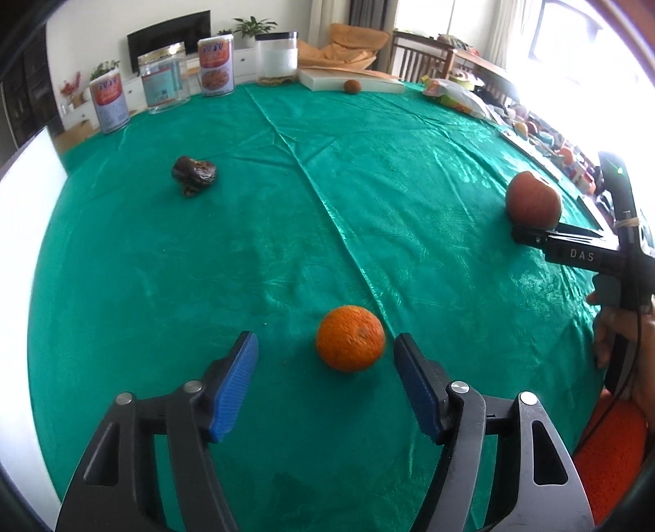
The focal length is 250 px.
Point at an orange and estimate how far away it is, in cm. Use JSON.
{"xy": [348, 335], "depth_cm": 10.1}
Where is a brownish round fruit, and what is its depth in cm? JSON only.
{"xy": [351, 87], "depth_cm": 35.8}
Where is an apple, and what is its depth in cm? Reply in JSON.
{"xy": [533, 202], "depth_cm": 16.6}
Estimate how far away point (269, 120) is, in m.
0.271
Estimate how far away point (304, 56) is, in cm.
136.3
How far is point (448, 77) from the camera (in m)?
1.293
